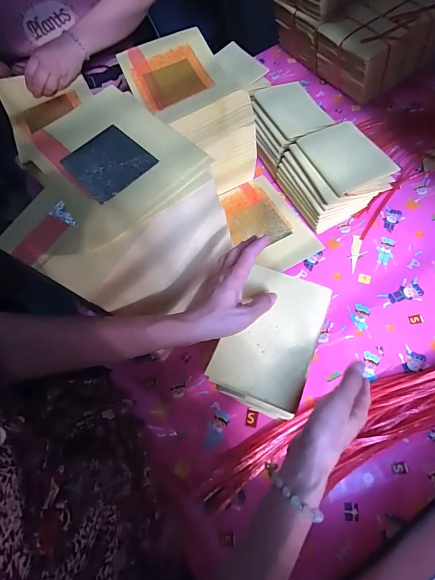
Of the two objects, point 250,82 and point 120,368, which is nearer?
point 120,368

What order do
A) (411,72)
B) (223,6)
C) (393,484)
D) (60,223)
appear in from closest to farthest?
(60,223)
(393,484)
(411,72)
(223,6)

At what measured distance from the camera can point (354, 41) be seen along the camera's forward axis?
0.684m

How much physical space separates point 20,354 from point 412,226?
64.7 centimetres

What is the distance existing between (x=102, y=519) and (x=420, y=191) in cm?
71.6

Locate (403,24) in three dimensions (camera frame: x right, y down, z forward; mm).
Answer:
(384, -550, 656)

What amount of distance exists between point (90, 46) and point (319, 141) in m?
0.486

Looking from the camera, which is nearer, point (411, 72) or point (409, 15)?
point (409, 15)

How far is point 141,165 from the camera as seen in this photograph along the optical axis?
0.436m

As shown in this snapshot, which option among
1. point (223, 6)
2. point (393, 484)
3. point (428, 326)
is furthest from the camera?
point (223, 6)

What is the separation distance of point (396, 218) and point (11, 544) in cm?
68.9

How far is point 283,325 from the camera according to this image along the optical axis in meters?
0.446

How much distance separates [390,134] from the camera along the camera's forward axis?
685mm

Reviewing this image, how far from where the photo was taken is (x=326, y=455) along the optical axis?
13.00 inches

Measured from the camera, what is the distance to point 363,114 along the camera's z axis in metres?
0.747

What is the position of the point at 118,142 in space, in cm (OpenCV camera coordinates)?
(-13.0, -19.7, 46.3)

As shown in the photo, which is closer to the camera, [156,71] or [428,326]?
[428,326]

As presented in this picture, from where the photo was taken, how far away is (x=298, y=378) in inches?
16.60

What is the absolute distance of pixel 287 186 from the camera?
2.287 ft

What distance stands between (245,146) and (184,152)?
0.232m

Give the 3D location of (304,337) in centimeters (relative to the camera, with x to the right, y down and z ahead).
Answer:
(11.1, 5.9, 43.7)

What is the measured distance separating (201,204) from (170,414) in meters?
0.343

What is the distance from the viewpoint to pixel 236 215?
2.331ft
